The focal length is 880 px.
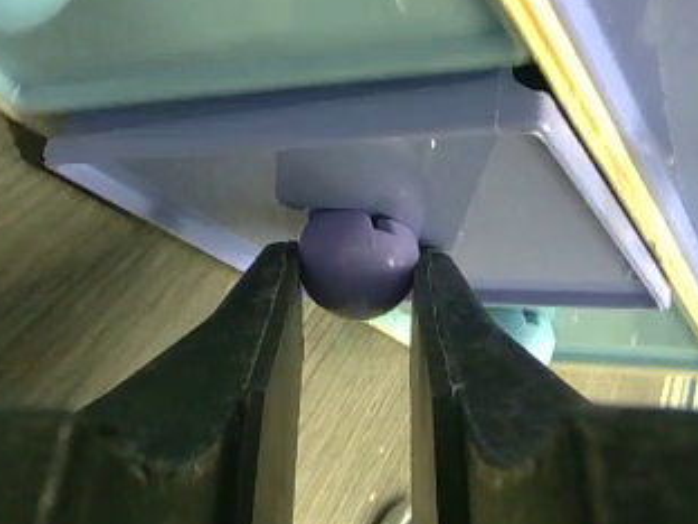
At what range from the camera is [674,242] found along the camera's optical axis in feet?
0.41

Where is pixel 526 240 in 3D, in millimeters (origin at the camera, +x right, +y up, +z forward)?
(26, 3, 130)

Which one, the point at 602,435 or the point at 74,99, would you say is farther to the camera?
the point at 74,99

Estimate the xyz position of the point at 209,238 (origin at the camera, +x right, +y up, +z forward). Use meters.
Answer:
(-0.024, 0.004, 0.150)

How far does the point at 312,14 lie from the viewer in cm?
8.7

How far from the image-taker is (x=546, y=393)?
87mm

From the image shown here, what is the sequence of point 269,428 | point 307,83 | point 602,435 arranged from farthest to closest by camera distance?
point 307,83 → point 269,428 → point 602,435

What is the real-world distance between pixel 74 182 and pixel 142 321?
0.089ft

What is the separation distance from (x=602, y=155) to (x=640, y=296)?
5.2cm

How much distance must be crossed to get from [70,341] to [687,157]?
0.305 feet

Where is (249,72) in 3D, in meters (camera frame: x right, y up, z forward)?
(-0.012, 0.022, 0.100)

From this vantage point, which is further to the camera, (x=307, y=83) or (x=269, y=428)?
(x=307, y=83)

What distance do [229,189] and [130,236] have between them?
0.03m

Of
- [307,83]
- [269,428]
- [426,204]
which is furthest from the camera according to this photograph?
[426,204]

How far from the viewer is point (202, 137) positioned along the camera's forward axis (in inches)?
4.26

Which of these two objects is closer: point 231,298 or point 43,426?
point 43,426

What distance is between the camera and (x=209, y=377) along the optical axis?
3.61 inches

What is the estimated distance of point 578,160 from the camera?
99mm

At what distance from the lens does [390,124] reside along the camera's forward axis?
0.312ft

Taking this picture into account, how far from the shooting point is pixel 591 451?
0.118 ft

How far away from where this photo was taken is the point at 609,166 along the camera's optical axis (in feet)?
0.34

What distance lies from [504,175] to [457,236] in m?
0.03
